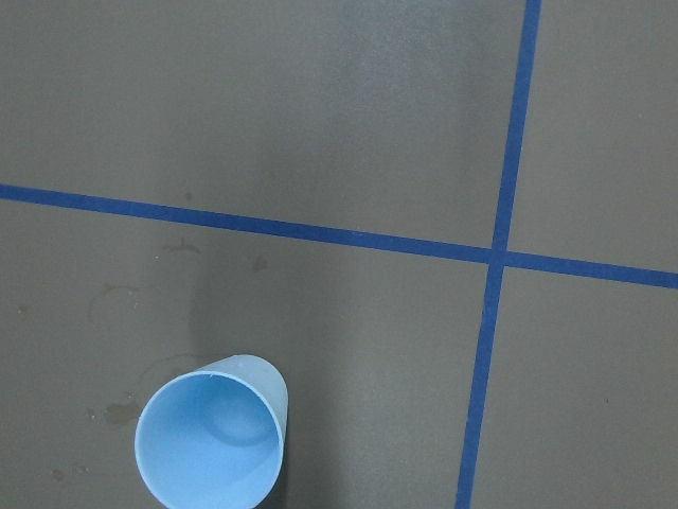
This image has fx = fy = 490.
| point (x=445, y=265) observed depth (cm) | 32.2 |
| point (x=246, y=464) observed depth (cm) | 29.7 |
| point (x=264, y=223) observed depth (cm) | 32.7 |
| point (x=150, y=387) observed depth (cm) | 33.4 |
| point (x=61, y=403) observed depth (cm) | 33.6 |
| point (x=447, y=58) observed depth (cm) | 31.8 |
